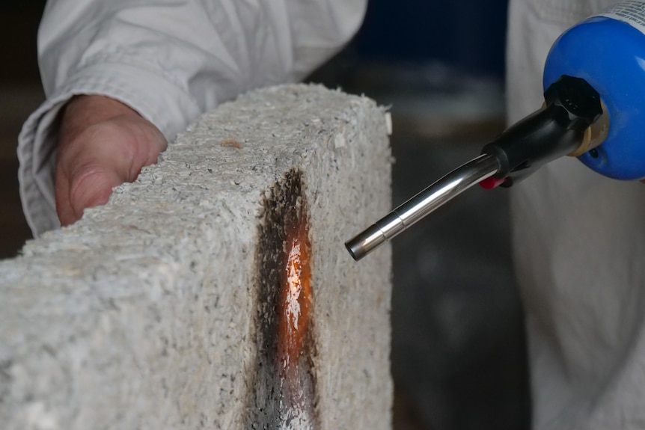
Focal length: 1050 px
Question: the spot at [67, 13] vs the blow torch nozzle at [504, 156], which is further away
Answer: spot at [67, 13]

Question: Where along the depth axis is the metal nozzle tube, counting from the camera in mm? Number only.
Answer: 657

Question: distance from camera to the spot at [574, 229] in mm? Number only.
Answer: 988

